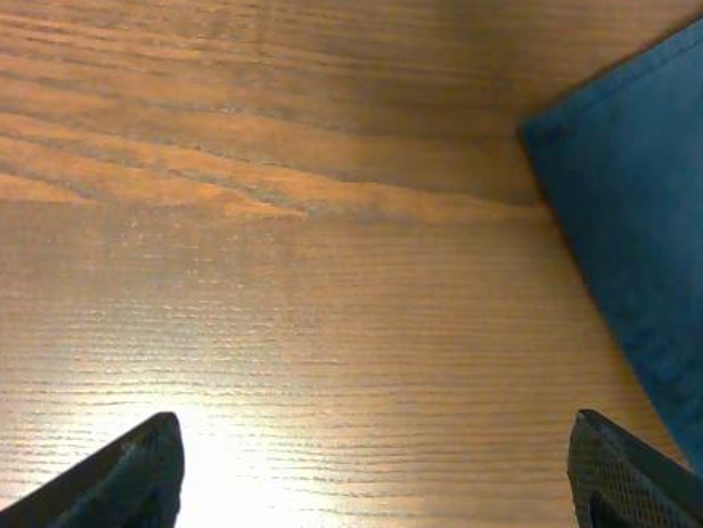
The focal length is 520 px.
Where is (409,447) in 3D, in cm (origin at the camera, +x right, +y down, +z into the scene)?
(3.2, 9.8, 27.6)

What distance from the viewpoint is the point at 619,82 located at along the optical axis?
0.289m

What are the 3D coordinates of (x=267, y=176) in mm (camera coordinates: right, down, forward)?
(-43, -45, 272)

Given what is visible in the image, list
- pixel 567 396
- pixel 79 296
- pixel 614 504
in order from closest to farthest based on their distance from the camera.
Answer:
1. pixel 614 504
2. pixel 79 296
3. pixel 567 396

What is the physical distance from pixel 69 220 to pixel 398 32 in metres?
0.197

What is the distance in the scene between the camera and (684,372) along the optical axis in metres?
0.276

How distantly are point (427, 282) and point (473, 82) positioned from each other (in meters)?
0.115

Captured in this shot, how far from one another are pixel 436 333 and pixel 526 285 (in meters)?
0.058

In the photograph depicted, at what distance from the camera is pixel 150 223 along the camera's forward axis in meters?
0.265

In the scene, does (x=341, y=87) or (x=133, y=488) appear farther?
(x=341, y=87)

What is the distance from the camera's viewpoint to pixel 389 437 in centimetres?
27.5

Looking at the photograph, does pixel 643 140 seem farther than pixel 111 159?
Yes

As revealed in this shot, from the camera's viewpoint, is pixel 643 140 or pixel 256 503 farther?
pixel 643 140

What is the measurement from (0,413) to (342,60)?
0.246m

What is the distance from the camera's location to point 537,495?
0.283 m

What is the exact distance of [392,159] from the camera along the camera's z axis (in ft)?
0.919

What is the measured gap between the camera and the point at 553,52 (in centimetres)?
29.2

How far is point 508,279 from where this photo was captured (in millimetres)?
285

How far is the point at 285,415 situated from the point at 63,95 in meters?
0.196

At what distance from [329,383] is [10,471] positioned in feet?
0.520

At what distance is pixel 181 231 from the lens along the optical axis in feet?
0.875

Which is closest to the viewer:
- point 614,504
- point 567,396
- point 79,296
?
point 614,504

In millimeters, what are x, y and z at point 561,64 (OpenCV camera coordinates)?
(121, -115, 293)
